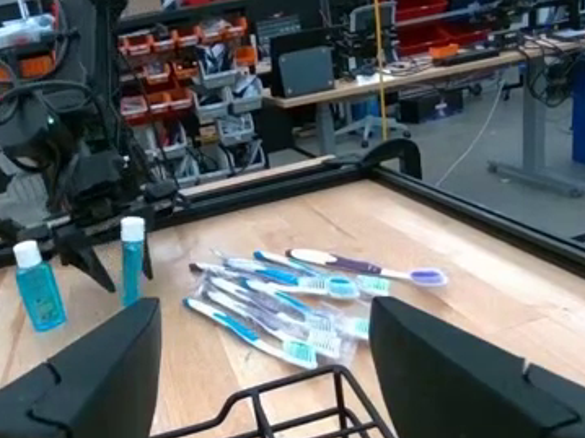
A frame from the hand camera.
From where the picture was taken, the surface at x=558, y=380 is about 0.075 meters away.
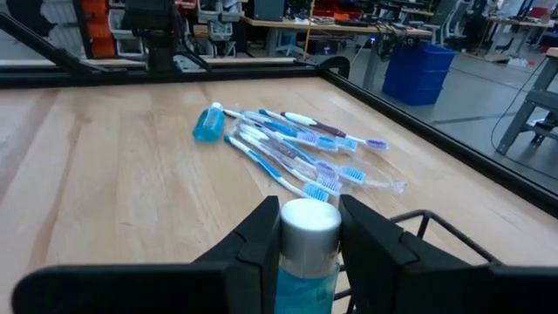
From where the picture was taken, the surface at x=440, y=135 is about 0.433 meters away.
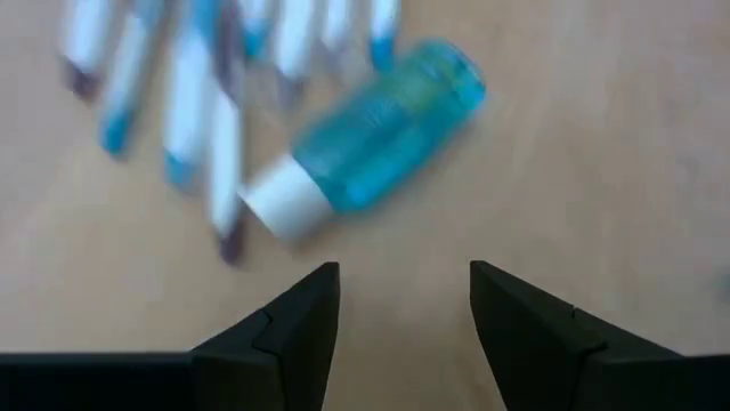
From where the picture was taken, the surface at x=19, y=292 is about 0.123 meters away.
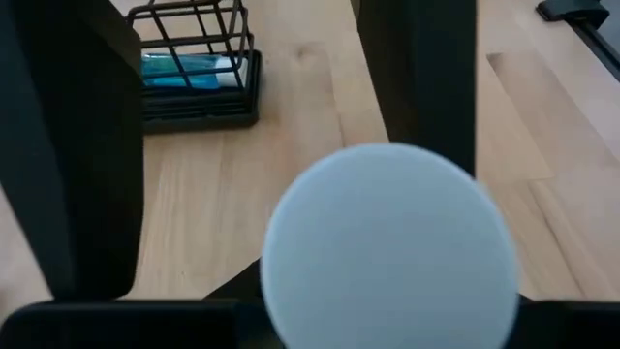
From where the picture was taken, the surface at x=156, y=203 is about 0.222 meters away.
